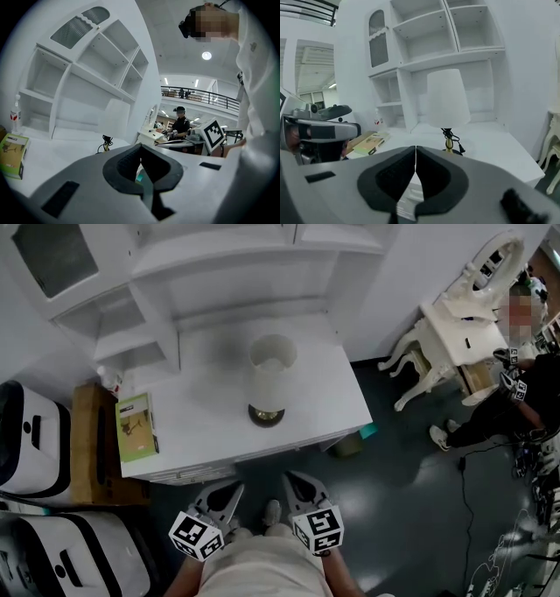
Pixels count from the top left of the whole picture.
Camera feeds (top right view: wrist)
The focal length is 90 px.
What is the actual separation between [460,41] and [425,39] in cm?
31.3

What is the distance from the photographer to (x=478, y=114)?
0.725 meters

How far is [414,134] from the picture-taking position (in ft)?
2.300

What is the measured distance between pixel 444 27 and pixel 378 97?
851mm

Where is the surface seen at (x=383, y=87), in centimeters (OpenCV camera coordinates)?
(-35.7, -23.2, 82.7)

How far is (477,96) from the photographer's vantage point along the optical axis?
706 mm

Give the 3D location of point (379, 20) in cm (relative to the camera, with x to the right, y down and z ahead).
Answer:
(-33.6, -75.9, 49.6)

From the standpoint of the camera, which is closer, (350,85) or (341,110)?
(341,110)

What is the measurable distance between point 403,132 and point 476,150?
545mm

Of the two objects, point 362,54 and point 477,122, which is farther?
point 362,54

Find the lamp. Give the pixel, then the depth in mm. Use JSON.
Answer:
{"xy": [447, 97], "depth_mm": 263}

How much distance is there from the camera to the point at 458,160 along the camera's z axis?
73mm

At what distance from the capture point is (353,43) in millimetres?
934

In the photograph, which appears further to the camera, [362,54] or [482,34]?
[362,54]

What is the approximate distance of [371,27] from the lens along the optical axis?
1.747 feet

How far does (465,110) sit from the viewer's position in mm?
271

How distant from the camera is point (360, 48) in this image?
2.997 feet

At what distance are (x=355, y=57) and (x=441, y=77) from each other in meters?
1.382
